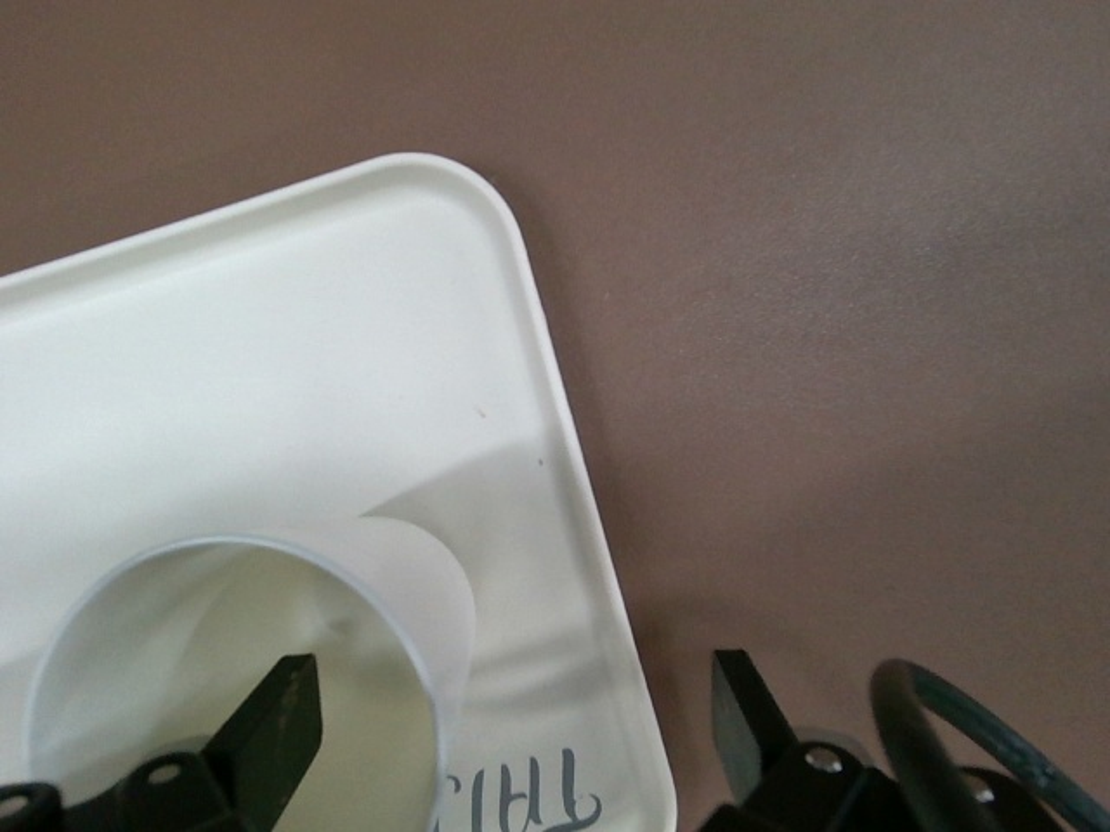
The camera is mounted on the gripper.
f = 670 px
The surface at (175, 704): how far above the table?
About 51 millimetres
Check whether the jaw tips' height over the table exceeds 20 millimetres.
Yep
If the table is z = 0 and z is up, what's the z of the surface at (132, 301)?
About 0 millimetres
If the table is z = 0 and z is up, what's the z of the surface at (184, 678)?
About 47 millimetres
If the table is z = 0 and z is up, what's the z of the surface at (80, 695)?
About 73 millimetres
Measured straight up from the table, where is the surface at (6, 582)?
About 0 millimetres
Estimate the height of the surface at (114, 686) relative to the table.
About 65 millimetres
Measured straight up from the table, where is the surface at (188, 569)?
About 47 millimetres
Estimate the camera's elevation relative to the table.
About 196 millimetres
